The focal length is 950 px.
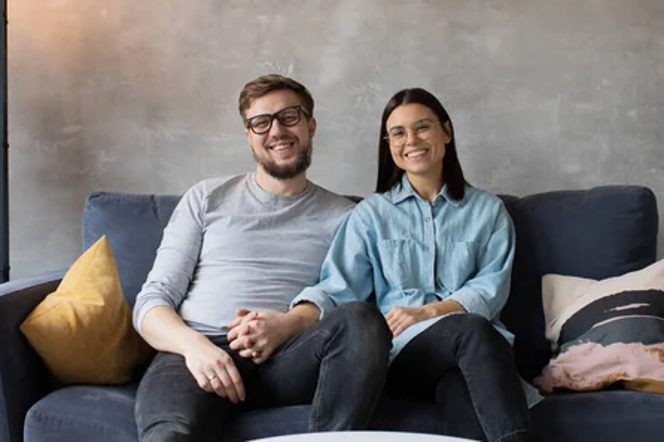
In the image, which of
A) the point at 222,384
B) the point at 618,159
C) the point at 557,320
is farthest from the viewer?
the point at 618,159

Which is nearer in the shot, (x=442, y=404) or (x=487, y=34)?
(x=442, y=404)

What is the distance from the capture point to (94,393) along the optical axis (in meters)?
2.22

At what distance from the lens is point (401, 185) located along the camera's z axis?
2549mm

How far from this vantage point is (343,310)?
202 cm

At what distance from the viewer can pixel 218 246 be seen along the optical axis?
2.44 metres

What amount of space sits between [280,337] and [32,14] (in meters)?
1.52

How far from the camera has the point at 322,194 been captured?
2.57 m

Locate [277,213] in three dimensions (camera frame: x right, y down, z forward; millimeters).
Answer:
(-141, -19, 2478)

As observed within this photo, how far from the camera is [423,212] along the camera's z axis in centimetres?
250

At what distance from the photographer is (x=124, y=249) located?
8.81 feet

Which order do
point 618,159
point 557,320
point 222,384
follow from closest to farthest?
point 222,384, point 557,320, point 618,159

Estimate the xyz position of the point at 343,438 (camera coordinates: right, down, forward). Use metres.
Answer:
(0.02, 0.37, 1.61)

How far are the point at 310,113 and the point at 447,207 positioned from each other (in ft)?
1.44

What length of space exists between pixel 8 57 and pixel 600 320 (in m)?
1.98

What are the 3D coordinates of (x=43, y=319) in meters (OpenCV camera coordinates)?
(-0.68, 0.23, 2.25)

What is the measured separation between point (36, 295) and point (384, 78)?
4.19 ft

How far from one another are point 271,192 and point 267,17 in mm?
766

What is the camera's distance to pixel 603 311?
2.34 meters

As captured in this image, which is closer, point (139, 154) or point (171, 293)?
point (171, 293)

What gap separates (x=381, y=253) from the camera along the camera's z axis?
8.04ft

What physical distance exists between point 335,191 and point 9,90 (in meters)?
1.08

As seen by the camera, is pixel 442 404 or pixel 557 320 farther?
pixel 557 320
